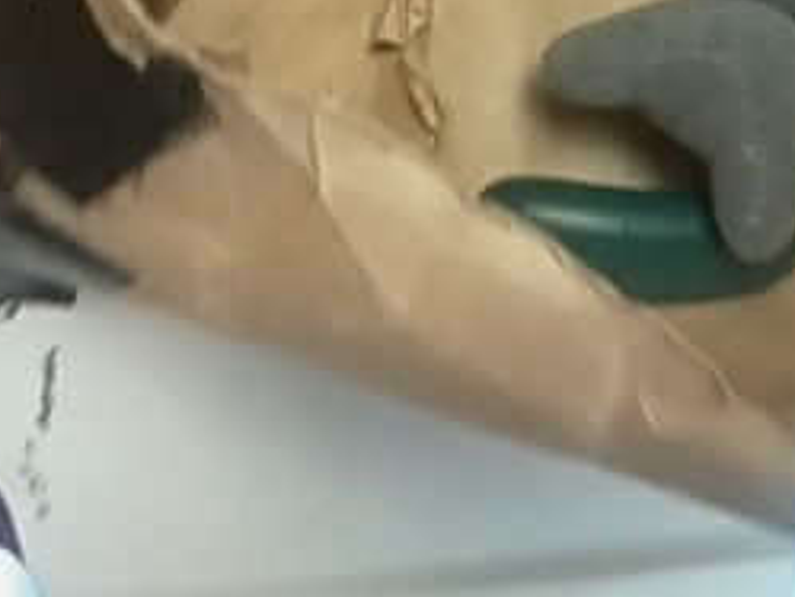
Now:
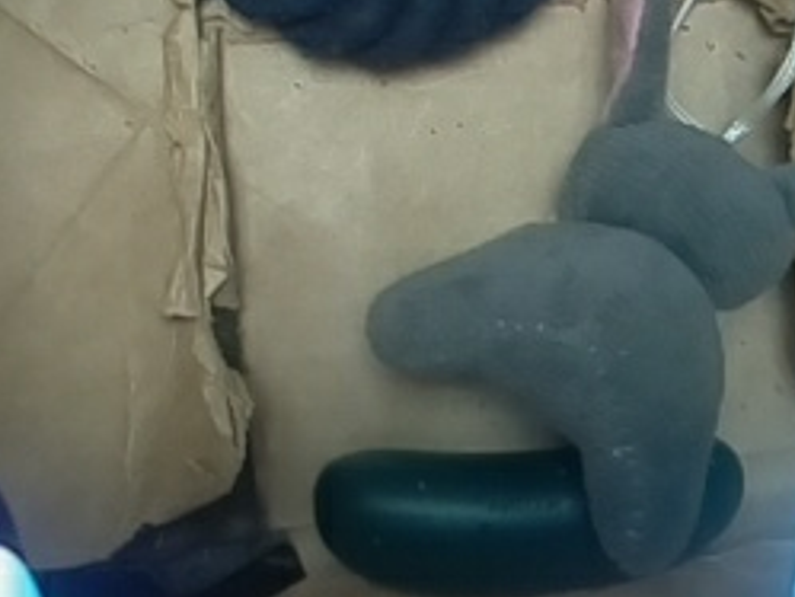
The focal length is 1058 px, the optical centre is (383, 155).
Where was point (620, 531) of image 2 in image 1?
[745, 216]
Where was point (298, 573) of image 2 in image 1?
hidden
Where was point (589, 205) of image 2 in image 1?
out of view
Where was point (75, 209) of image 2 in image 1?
out of view
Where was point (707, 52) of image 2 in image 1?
out of view
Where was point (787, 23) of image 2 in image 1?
out of view
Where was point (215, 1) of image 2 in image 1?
out of view
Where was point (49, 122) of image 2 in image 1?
out of view
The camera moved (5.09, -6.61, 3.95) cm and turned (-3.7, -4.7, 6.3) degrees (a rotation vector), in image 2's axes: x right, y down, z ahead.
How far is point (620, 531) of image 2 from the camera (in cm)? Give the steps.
In image 1: (745, 216)
Lens distortion: small
Without the rotation = (745, 216) rotated by (3.7, 4.7, -6.3) degrees = (846, 102)
Disparity in y = 102 - 531 = -429 px
Pixels from centre = 102 - 155 = -53 px
Depth = (focal length * move down - pixels from centre * move ahead) / disparity = (1058 * (-6.61) - (-53) * 3.95) / (-429) = (-6993.38 - (-209.35)) / (-429) = -6784.03 / (-429) = 15.8 cm
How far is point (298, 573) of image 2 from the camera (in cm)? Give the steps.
In image 1: hidden, so can't triangulate
Depth ≈ 19.3 cm
